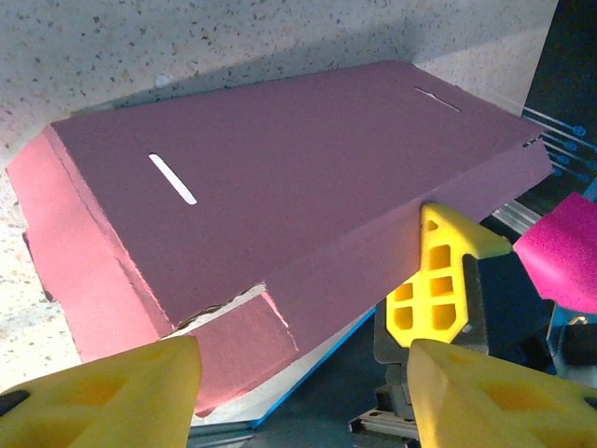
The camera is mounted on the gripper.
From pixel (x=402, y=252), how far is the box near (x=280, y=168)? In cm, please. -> 6 centimetres
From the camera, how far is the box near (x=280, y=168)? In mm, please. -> 163 millimetres
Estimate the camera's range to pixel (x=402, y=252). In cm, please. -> 15 centimetres
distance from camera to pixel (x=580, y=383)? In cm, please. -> 17 centimetres
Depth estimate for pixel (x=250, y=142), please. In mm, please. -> 176 millimetres
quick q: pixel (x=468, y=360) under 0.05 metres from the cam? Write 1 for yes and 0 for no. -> 0
